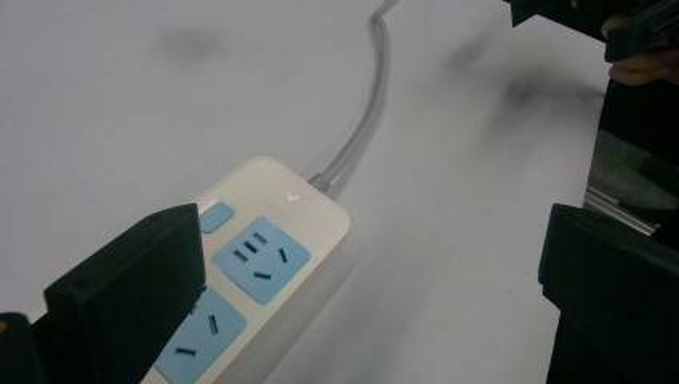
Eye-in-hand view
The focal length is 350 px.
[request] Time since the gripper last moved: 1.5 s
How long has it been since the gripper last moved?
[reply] 1.5 s
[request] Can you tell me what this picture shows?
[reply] A white power strip with blue socket panels and a grey cord lies on a pale surface, with dark gripper fingers at the left and right edges.
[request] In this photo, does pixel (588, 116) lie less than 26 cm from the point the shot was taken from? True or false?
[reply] False
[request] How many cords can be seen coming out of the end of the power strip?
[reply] There is one cord.
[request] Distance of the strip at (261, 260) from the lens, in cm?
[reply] About 16.6 cm
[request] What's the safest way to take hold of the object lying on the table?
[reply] Grip its sides, avoiding the slots
